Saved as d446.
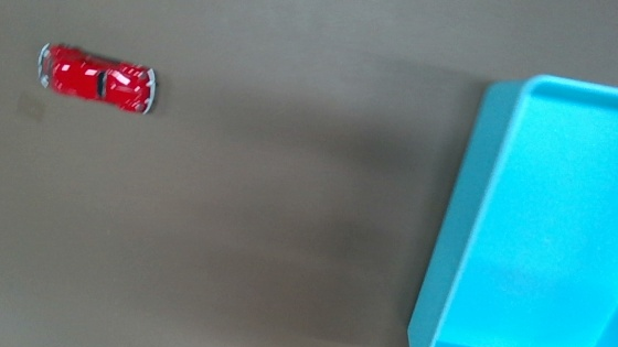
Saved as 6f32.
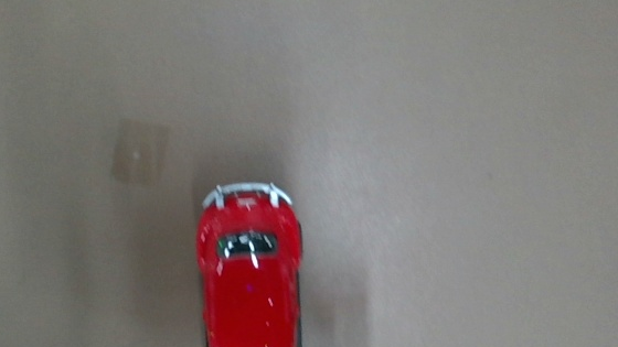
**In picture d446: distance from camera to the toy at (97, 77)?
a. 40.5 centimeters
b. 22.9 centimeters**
a.

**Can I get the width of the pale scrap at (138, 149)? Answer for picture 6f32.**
2.3 centimeters

